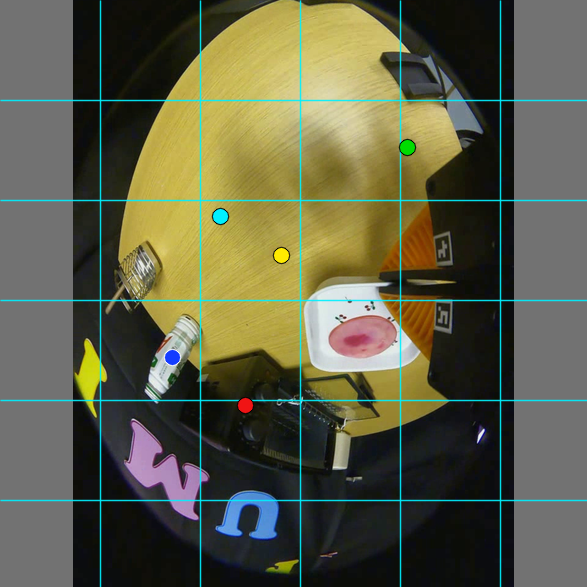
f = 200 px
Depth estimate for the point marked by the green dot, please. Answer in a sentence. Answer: The depth of the point marked by the green dot is 13.0 centimeters.
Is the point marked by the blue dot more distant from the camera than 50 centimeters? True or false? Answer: False.
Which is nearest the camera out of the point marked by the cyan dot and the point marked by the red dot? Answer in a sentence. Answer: In this photo, of the point marked by the cyan dot and the point marked by the red dot, the one closer to the camera is the point marked by the cyan dot.
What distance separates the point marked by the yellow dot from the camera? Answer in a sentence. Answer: The scene depth at the point marked by the yellow dot is 23.5 centimeters.
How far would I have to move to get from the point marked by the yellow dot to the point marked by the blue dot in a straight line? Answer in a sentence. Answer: Going straight from the point marked by the yellow dot to the point marked by the blue dot covers 28.7 centimeters.
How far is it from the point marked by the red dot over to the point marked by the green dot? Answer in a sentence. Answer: A straight line from the point marked by the red dot to the point marked by the green dot would be 40.5 centimeters long.
